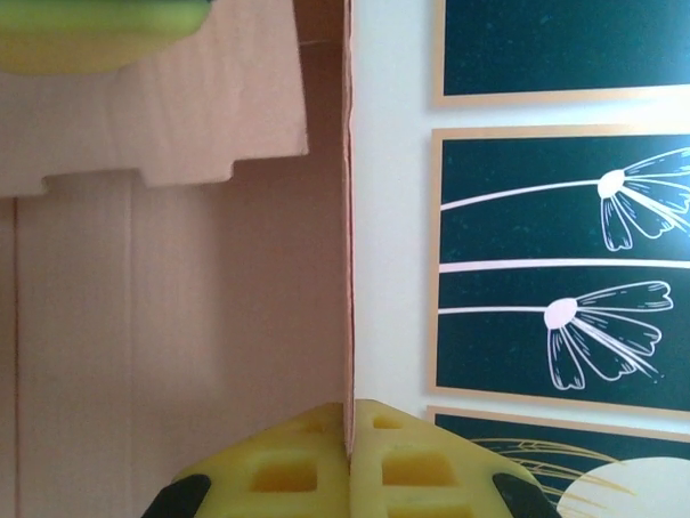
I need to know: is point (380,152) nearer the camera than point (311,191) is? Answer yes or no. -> no
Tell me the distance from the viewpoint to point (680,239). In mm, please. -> 454
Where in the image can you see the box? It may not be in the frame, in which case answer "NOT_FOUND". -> (179,324)
